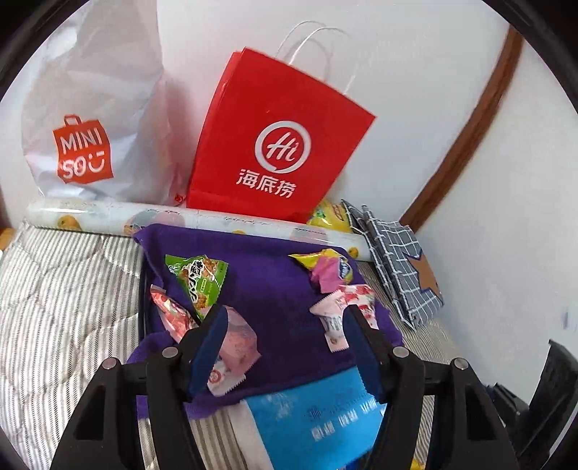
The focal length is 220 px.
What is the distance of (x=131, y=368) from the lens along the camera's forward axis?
6.3cm

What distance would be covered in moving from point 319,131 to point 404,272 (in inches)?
14.78

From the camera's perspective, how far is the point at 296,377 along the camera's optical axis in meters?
0.207

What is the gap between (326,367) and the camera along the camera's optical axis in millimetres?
234

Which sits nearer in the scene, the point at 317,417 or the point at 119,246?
the point at 317,417

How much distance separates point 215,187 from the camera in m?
0.315

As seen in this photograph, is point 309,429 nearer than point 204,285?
Yes

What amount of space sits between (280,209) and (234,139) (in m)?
0.147

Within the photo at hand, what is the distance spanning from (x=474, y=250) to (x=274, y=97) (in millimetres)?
669

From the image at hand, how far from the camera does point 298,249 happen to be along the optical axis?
1.164 feet

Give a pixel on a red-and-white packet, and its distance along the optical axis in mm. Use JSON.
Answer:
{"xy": [172, 313], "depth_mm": 183}

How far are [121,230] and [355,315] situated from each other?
0.278 metres

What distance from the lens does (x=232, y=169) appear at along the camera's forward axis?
11.93 inches

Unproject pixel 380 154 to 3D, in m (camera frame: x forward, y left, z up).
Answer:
(0.487, -0.241, 0.245)

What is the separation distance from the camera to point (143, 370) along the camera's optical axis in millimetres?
65

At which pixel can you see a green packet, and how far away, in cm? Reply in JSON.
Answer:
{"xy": [199, 278], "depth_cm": 20.7}

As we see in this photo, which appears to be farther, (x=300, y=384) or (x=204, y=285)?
(x=204, y=285)

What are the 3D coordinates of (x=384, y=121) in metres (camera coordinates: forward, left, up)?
(0.417, -0.233, 0.304)

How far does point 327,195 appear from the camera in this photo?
0.539 meters
